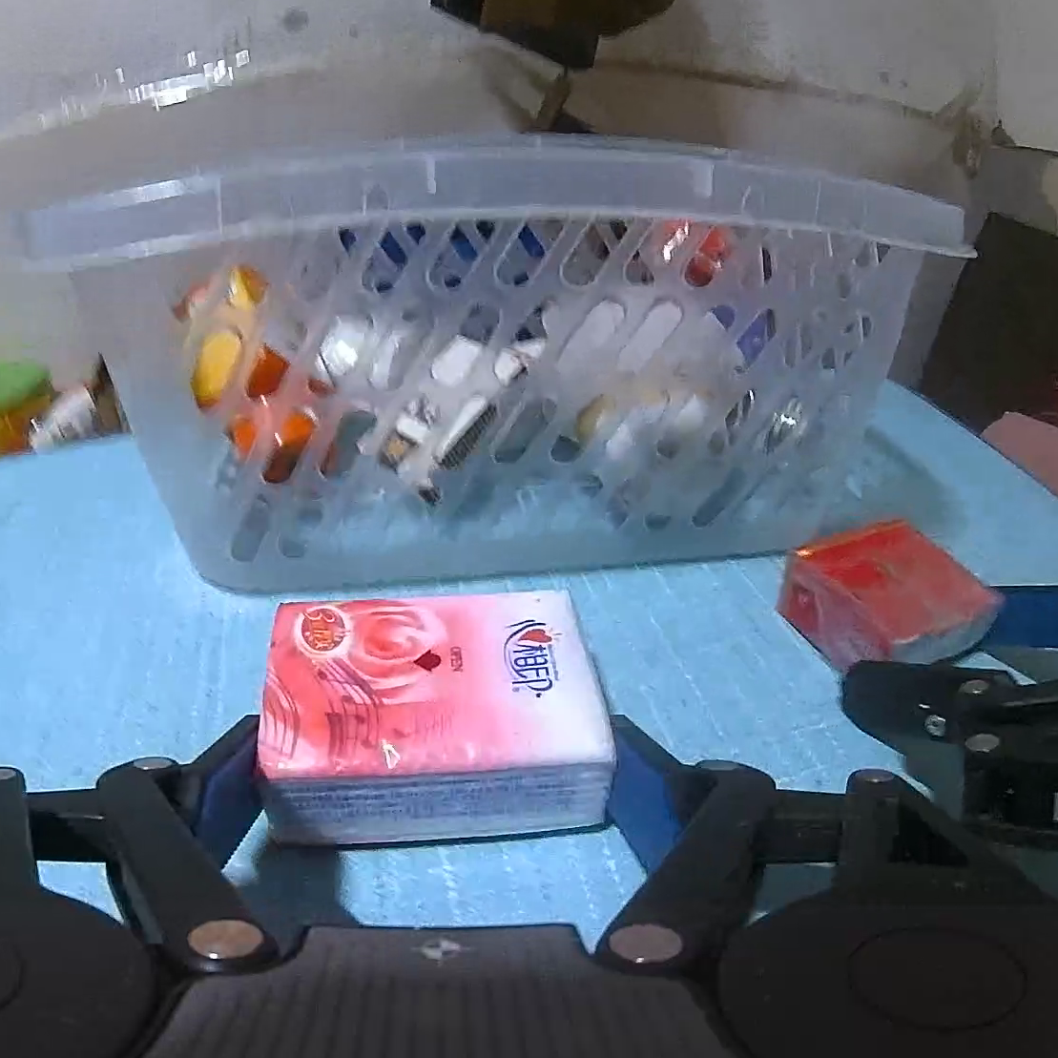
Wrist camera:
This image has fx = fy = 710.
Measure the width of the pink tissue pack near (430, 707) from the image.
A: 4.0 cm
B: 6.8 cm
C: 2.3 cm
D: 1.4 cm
B
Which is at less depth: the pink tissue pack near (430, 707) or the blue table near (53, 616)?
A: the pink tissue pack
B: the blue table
A
